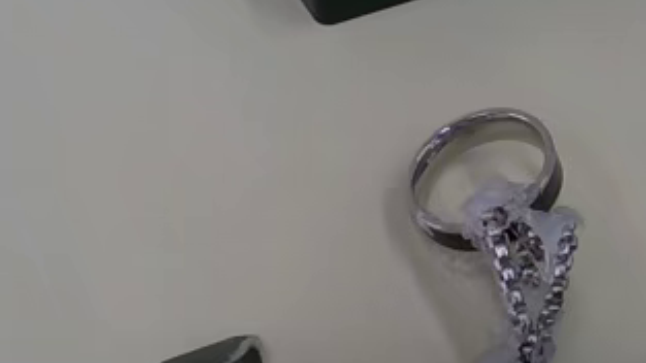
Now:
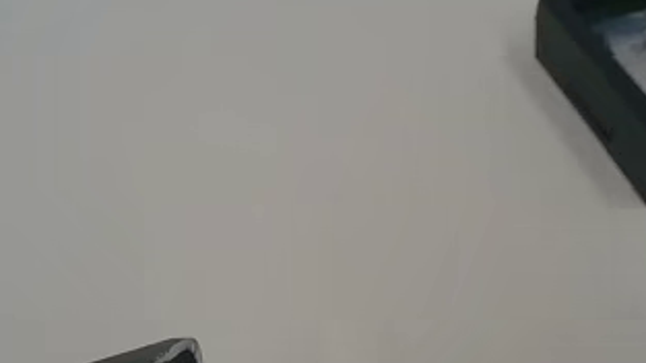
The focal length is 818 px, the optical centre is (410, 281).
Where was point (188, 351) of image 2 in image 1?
on the gripper
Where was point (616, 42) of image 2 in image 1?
out of view
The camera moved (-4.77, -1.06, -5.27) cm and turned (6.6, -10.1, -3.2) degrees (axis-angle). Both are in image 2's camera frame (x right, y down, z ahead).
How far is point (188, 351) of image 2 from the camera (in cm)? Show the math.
In image 1: it moves with the camera, so can't triangulate
Depth ≈ 9.9 cm
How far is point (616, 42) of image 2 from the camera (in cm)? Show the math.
In image 1: out of view, so can't triangulate
Depth ≈ 22.9 cm
